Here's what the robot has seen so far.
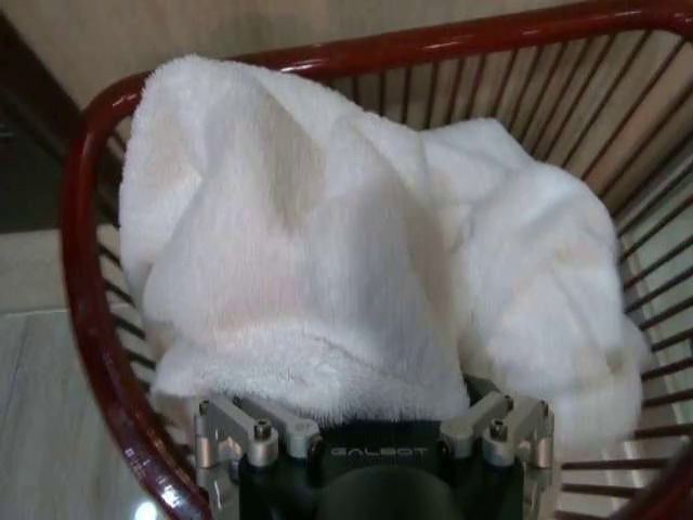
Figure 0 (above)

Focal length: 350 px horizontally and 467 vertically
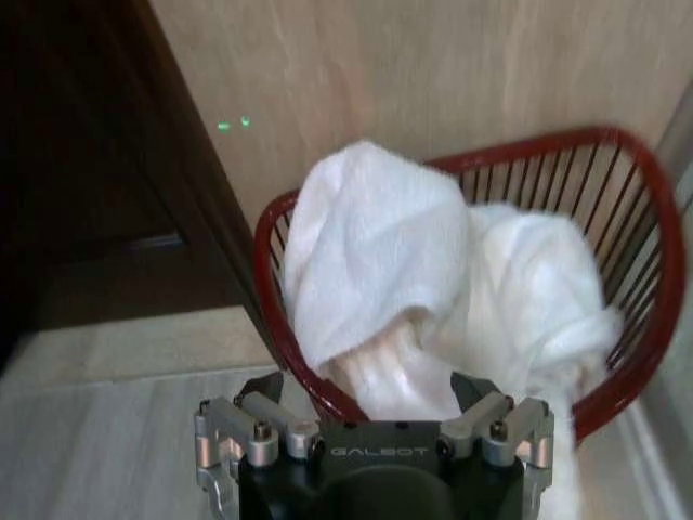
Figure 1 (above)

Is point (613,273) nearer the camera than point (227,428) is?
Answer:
No.
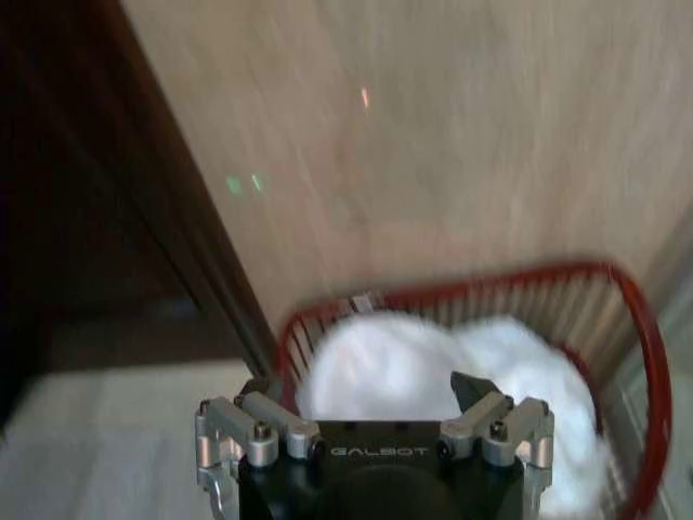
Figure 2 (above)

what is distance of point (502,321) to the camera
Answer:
44.8 cm.
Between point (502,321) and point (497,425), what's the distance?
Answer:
34.7 cm.
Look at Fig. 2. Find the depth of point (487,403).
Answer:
14.3 cm.
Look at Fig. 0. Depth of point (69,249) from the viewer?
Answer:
20.1 cm.
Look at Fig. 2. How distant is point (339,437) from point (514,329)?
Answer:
37.2 cm.
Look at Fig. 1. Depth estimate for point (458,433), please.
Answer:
12.6 cm.
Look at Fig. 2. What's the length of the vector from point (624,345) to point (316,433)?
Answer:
47.8 cm.
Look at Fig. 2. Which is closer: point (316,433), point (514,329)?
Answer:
Point (316,433).
